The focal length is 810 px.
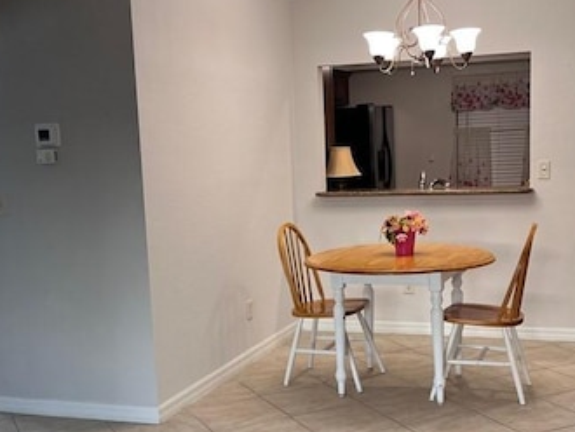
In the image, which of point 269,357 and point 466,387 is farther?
point 269,357

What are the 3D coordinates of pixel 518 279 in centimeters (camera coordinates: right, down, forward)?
(115, 32, 396)

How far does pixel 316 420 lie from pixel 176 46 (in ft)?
6.58

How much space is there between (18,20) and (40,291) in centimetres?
133

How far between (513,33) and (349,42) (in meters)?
1.08

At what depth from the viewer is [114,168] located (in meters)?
3.90

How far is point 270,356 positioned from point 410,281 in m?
1.44

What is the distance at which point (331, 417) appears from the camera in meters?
3.90

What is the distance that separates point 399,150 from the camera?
6814 millimetres

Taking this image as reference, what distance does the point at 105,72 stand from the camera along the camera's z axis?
3.87 m

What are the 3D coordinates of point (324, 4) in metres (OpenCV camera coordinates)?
(0.26, -1.42, 5.51)

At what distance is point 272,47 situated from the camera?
17.6ft

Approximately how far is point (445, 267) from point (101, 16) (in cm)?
201

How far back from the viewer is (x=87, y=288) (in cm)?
402

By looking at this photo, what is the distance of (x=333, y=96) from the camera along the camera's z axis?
591 cm

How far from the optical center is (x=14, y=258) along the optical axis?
13.6 feet

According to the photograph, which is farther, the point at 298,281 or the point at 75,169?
the point at 298,281

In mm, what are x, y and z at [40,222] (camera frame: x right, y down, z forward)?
(-1221, 34, 4070)

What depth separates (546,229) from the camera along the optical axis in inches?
200

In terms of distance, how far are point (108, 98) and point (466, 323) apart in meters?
2.06

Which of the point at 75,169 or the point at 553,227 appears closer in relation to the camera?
the point at 75,169
